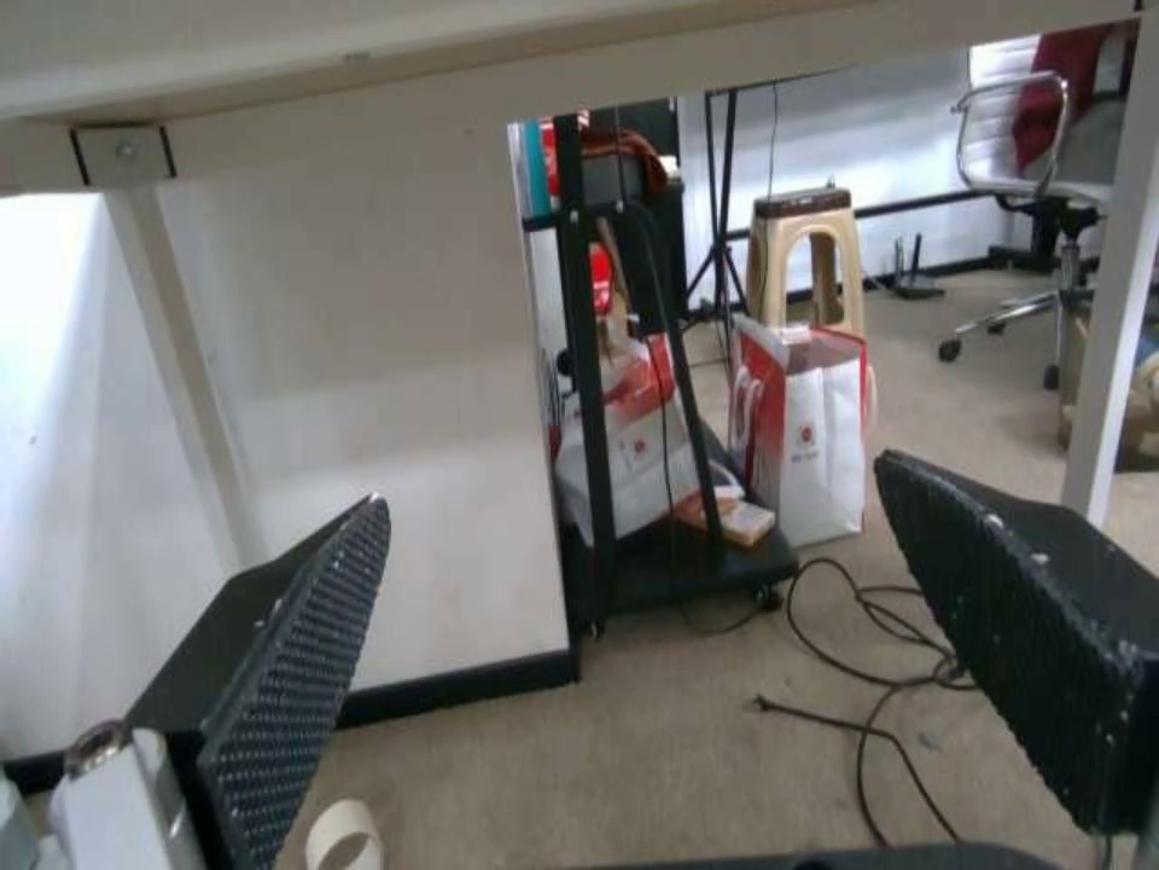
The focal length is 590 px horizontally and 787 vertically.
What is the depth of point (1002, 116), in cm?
177.8
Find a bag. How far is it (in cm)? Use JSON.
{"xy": [803, 382], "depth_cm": 111.6}
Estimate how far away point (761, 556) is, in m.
1.064
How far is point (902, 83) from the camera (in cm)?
276.4
